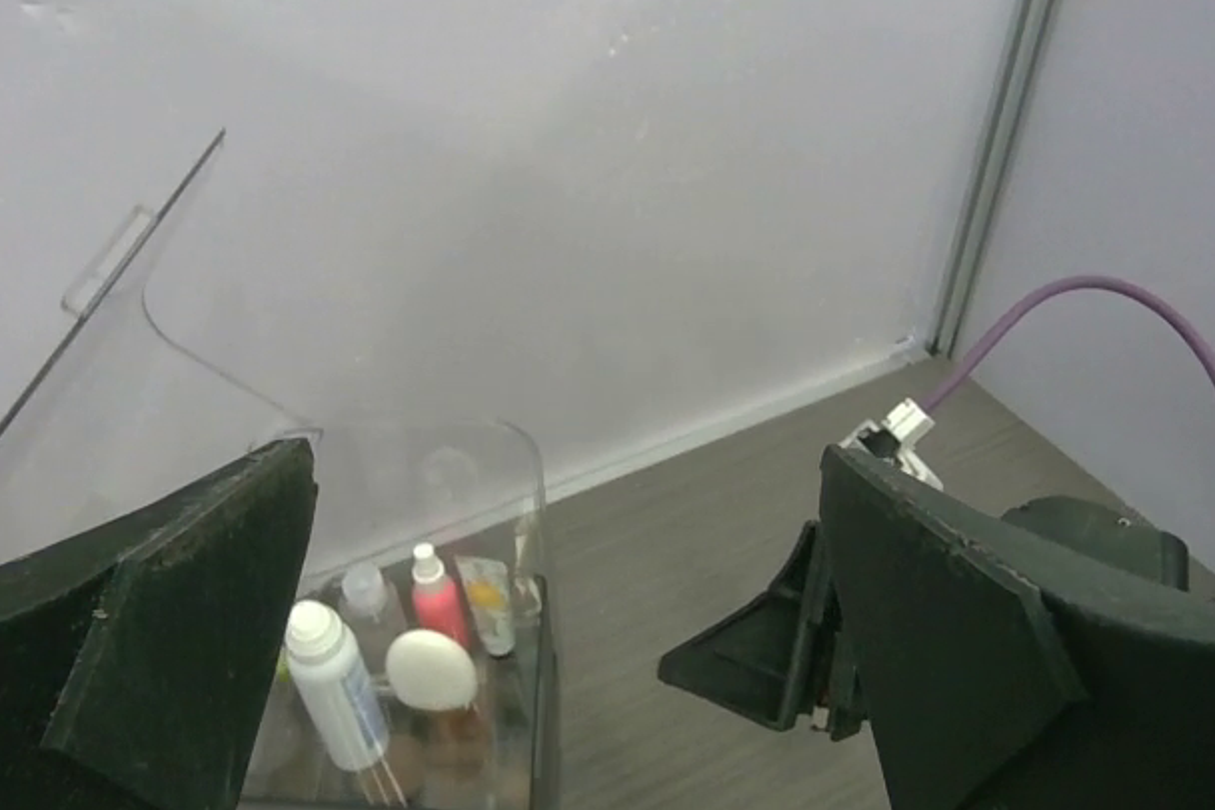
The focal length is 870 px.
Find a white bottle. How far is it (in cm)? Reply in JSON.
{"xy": [322, 655], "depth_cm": 52.3}
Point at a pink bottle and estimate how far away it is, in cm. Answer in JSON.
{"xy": [434, 595], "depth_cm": 60.9}
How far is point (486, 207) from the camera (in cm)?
73.0
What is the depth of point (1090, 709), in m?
0.07
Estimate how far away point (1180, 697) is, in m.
0.06
